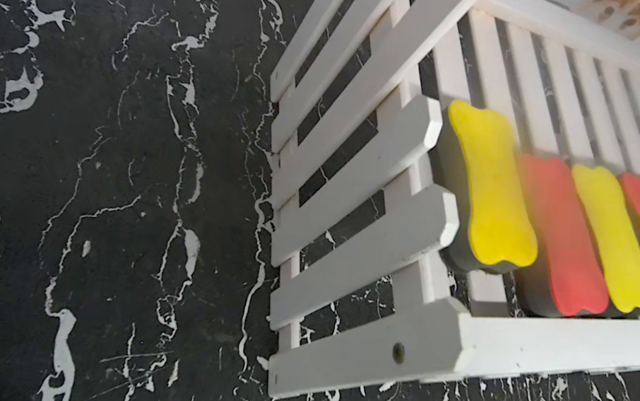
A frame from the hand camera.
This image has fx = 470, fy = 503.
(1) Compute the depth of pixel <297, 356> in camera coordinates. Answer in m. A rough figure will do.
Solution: ~0.25 m
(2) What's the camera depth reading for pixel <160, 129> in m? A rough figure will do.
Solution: ~0.31 m
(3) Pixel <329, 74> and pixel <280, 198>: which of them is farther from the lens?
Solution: pixel <280, 198>
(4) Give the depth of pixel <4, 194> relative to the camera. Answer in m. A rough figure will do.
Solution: ~0.26 m
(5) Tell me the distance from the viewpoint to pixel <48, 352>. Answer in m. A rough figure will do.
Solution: ~0.25 m
